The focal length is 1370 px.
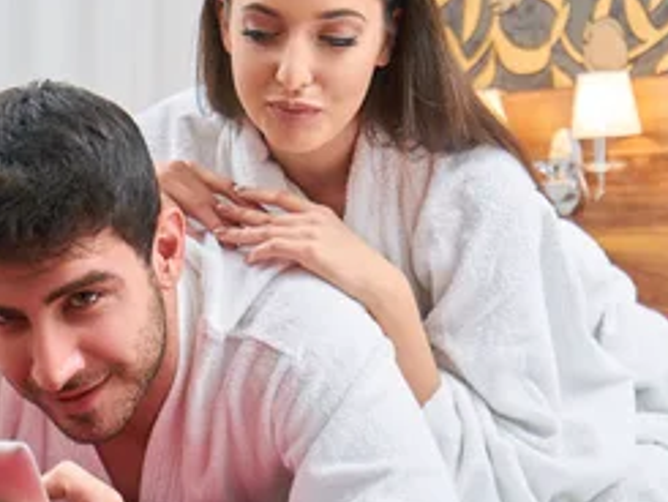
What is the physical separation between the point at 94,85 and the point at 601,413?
107 inches

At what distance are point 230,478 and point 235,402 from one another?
0.11m

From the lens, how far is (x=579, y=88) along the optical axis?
3506 millimetres

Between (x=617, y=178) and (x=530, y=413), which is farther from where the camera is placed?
(x=617, y=178)

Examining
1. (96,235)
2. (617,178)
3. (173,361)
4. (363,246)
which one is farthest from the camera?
(617,178)

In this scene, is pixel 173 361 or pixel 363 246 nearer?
pixel 173 361

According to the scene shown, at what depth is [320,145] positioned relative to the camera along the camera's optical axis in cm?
178

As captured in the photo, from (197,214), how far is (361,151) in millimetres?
264

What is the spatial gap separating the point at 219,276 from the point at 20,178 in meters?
0.37

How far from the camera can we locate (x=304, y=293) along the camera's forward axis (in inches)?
56.3

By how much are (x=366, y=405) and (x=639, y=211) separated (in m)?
2.40

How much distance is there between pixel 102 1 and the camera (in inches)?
162

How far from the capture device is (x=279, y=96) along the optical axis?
5.49ft

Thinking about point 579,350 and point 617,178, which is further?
point 617,178

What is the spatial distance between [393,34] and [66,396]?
31.3 inches

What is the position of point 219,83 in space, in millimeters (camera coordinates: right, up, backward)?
(-159, 233, -1906)

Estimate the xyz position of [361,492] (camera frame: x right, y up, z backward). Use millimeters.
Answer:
(25, -223, -1268)

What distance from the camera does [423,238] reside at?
1.75 meters

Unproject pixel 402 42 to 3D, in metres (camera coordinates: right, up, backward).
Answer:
(0.09, 0.27, -1.81)

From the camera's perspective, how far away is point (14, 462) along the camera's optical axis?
968 millimetres

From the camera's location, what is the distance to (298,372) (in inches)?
52.6

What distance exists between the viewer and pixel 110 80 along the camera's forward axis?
4151mm

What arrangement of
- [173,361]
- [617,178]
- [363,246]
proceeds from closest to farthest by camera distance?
[173,361] → [363,246] → [617,178]
